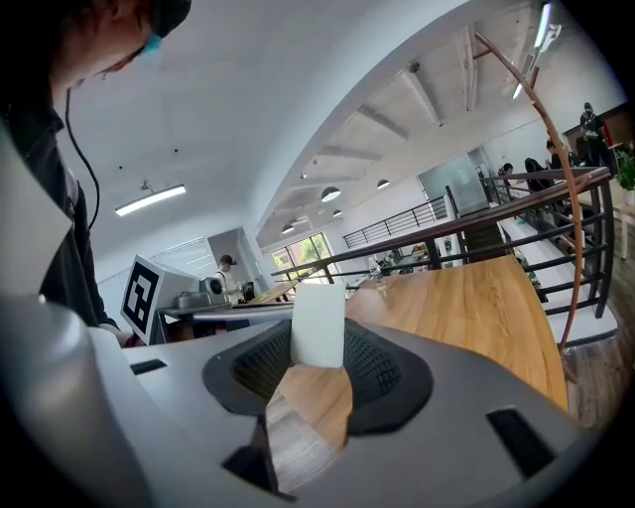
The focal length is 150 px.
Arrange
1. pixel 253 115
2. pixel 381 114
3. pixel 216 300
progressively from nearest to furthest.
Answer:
pixel 216 300, pixel 253 115, pixel 381 114

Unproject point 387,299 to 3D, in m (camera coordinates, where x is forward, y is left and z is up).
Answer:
(0.782, -0.385, -0.283)

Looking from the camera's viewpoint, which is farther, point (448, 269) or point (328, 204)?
point (328, 204)

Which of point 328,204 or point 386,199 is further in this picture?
point 328,204

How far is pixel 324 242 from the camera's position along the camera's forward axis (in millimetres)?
7307

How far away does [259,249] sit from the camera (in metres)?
3.408

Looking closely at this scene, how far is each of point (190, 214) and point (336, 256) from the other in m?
3.343

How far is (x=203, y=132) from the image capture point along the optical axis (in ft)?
5.593

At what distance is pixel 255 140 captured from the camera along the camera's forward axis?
6.781 feet

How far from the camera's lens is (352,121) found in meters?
3.021

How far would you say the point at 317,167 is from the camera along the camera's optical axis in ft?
13.923

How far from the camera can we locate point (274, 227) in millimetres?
5970

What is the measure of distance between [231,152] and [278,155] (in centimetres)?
153.5

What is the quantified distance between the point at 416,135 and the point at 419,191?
2.116 meters

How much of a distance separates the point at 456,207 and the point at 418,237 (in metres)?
5.340

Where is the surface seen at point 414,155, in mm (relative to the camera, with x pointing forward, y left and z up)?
(4514, -3537, 3490)

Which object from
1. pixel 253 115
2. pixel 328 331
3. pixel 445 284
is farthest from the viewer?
pixel 253 115

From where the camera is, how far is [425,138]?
392.1 centimetres

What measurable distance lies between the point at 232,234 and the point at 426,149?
6.776m

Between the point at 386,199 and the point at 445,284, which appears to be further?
the point at 386,199

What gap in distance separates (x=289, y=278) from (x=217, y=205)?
92.97 inches

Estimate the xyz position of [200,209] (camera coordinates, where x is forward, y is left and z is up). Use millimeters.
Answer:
(2828, 2665, 884)

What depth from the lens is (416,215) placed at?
5.248m
